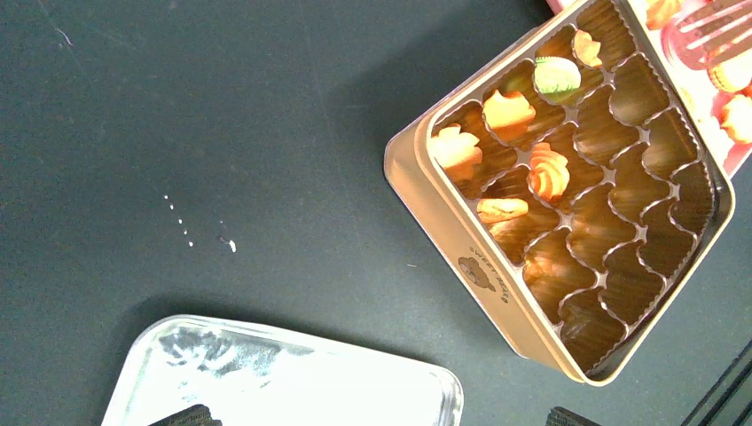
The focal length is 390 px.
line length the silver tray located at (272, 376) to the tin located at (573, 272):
18.0 cm.
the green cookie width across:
2.0 cm.
